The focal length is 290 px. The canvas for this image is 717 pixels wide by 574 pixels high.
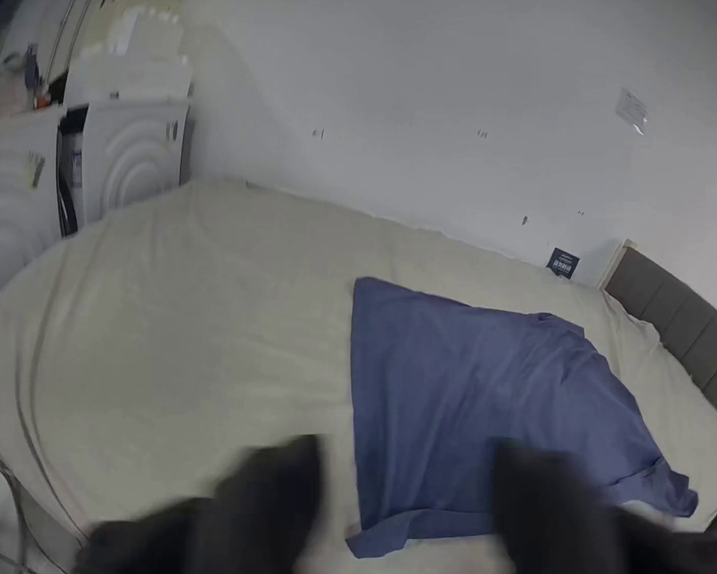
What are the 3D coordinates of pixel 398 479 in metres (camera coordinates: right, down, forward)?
(0.035, 0.199, 0.256)

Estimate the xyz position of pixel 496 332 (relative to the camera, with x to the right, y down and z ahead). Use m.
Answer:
(0.263, 0.085, 0.510)

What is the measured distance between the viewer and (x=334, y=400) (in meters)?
0.335

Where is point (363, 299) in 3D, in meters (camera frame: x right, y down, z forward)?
(0.009, 0.023, 0.535)

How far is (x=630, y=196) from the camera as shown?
3.281 ft

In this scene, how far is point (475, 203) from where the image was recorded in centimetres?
117.2

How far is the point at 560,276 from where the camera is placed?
1.186m

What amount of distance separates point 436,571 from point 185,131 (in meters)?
1.674

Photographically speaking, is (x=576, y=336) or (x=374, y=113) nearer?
(x=576, y=336)

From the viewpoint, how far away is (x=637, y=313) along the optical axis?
871 millimetres

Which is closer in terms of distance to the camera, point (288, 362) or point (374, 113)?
point (288, 362)

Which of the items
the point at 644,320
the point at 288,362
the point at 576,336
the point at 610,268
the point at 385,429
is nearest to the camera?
the point at 385,429

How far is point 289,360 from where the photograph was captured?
37.6 cm

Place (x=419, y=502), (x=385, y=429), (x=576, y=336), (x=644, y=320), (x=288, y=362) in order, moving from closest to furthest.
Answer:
(x=419, y=502), (x=385, y=429), (x=288, y=362), (x=576, y=336), (x=644, y=320)

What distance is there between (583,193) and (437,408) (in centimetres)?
134.0

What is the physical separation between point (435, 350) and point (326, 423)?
0.217 m

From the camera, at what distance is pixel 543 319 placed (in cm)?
60.6

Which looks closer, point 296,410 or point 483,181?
point 296,410

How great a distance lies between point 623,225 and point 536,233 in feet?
1.827

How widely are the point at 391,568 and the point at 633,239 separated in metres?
1.810

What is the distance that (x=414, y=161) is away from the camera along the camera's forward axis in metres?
1.131

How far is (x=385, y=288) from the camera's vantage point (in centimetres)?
57.1

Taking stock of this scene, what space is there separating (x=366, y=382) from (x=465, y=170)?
106.7 centimetres
